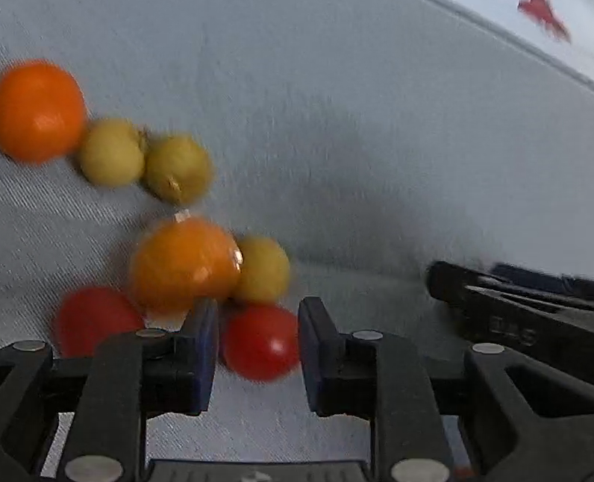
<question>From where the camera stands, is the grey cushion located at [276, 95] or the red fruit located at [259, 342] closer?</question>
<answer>Closer: the red fruit</answer>
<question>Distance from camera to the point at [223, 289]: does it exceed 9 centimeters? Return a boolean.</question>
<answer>True</answer>
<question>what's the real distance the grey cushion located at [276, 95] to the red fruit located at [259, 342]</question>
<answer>About 12.8 centimeters apart.</answer>
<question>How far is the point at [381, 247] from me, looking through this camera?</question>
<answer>Estimated at 27.7 centimeters.</answer>
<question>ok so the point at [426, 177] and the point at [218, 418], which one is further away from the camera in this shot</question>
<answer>the point at [426, 177]</answer>
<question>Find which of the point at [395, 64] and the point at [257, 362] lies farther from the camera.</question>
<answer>That's the point at [395, 64].</answer>
